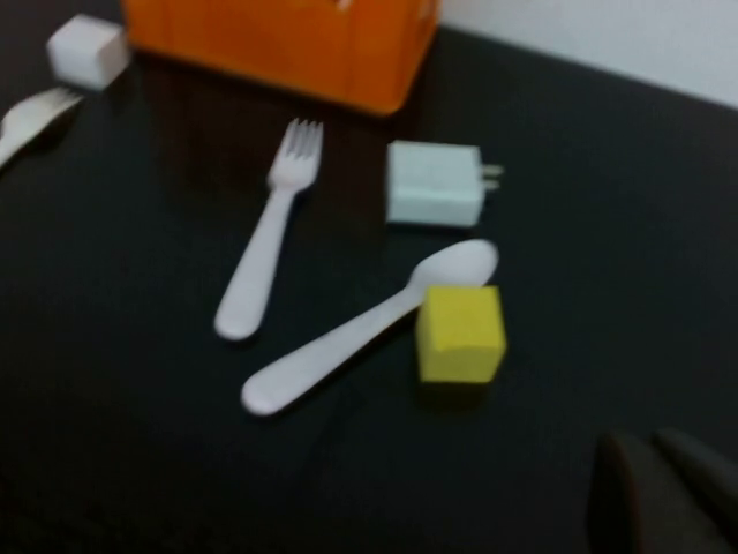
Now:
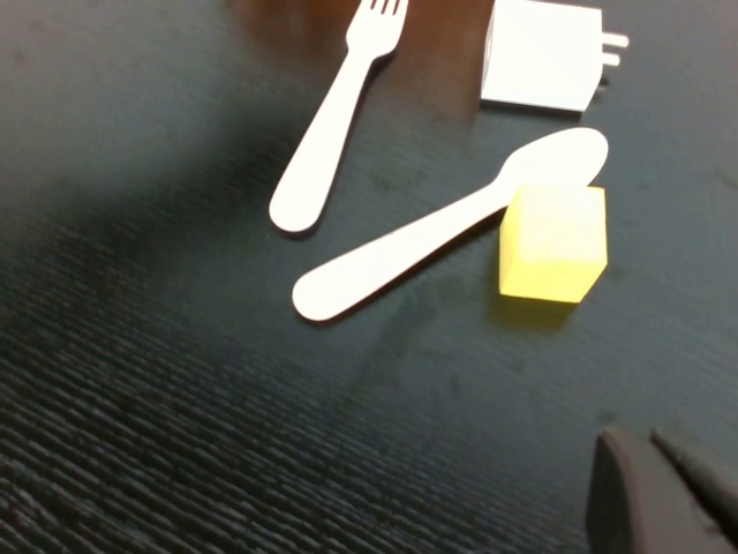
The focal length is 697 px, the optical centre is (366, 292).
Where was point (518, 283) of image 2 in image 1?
[436, 370]
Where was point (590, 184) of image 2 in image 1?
[487, 283]
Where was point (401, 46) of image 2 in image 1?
[318, 182]
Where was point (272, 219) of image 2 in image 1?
[218, 332]
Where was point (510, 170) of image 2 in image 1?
[419, 276]
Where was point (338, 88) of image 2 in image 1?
[267, 218]
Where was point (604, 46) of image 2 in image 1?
[484, 175]
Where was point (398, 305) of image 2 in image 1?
[335, 397]
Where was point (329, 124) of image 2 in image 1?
[261, 248]
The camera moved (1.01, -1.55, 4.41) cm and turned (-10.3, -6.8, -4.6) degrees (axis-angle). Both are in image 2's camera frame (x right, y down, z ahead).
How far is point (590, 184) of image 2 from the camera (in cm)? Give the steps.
In image 1: (487, 283)
Lens distortion: small
Corrected for the turn = (487, 283) rotated by (10.3, 6.8, 4.6) degrees = (583, 168)
Shift in y = 168 − 184 = -16 px
Pixels from centre = 168 − 292 = -124 px
Depth = (focal length × move down − pixels from centre × move ahead) ÷ shift = (697 × (-1.55) − (-124) × 4.41) ÷ (-16) = (-1080.35 − (-546.84)) ÷ (-16) = -533.51 ÷ (-16) = 33.3 cm
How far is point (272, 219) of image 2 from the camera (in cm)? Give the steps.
In image 1: (218, 332)
Lens distortion: small
Corrected for the turn = (218, 332) rotated by (10.3, 6.8, 4.6) degrees = (304, 198)
Shift in x = 304 − 272 = 32 px
Pixels from centre = 304 − 366 = -62 px
Depth = (focal length × move right − pixels from centre × move ahead) ÷ shift = (697 × 1.01 − (-62) × 4.41) ÷ 32 = (703.97 − (-273.42)) ÷ 32 = 977.39 ÷ 32 = 30.5 cm
